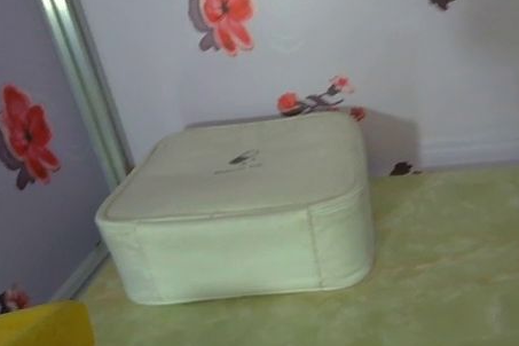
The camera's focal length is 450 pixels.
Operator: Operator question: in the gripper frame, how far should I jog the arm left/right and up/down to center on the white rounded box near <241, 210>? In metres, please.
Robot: 0.064 metres left and 0.158 metres down
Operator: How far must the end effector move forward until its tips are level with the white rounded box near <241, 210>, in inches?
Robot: Approx. 9.8 inches
